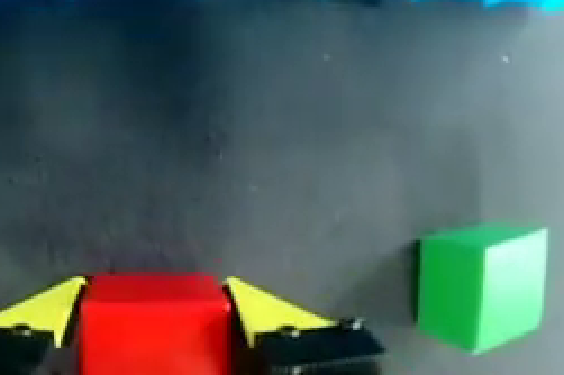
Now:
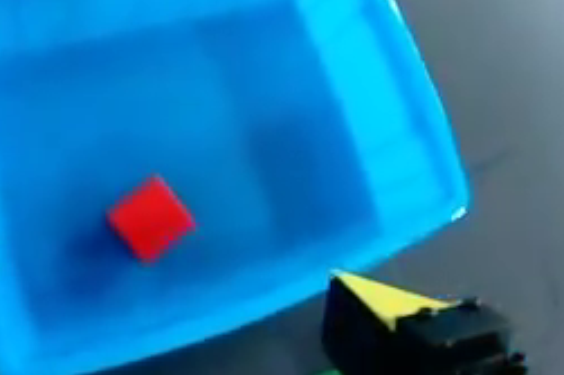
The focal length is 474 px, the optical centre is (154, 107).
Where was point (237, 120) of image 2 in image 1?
out of view
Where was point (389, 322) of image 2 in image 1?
on the gripper
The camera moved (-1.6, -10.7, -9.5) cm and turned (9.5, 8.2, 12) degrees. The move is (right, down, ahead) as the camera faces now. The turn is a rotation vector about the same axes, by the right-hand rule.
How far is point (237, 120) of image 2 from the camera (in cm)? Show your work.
Same point in image 1: out of view, so can't triangulate
Estimated depth ~ 26.2 cm
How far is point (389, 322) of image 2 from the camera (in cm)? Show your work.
Same point in image 1: it moves with the camera, so can't triangulate
Estimated depth ~ 7.5 cm
